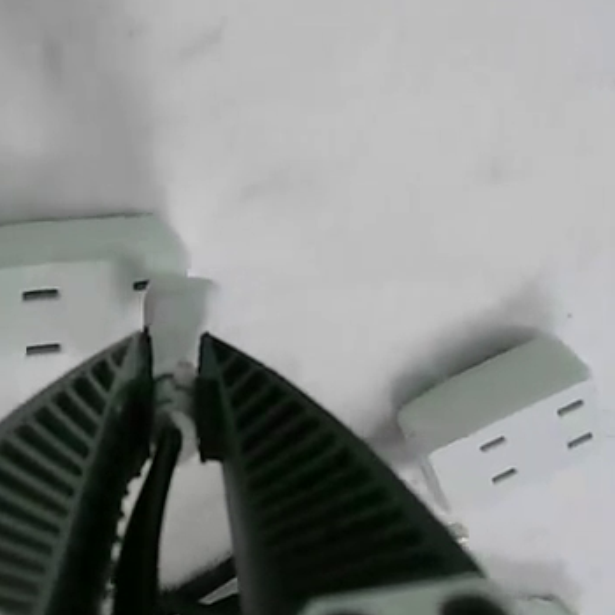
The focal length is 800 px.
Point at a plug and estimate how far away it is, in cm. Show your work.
Pixel: (515, 419)
Opposite edges: (421, 466), (593, 380)
Apparent size = √((593 − 421)² + (466 − 380)²) = 192 px
Actual size ≈ 4.7 cm
Distance from the camera = focal length × actual size ÷ apparent size = 800 × 4.7 ÷ 192 = 19.6 cm
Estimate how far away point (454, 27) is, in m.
0.172
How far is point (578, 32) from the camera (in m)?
0.176
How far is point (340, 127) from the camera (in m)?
0.179
